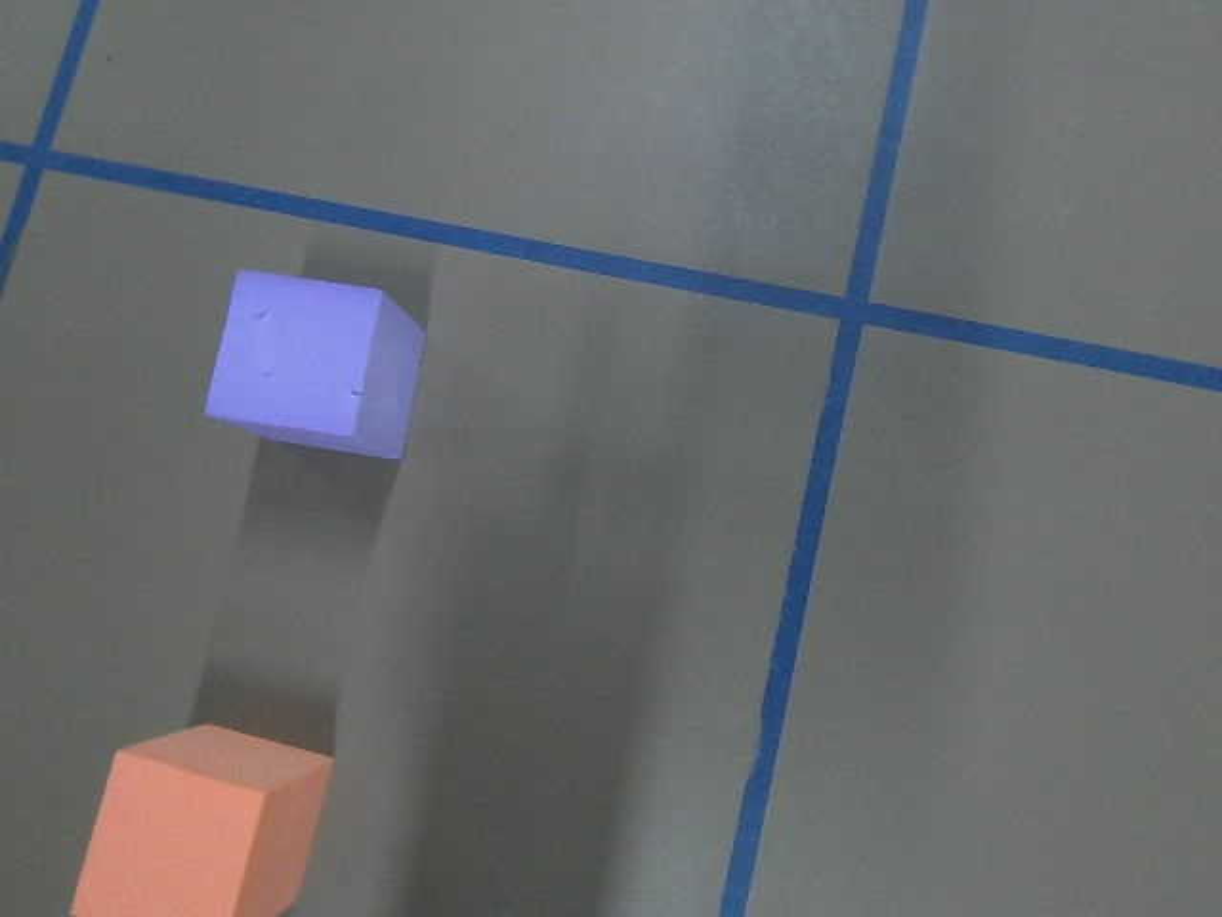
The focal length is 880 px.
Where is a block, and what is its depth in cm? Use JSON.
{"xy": [210, 810], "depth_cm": 31.9}
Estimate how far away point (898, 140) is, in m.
0.400
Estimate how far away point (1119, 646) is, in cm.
36.2
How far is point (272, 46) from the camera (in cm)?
43.1
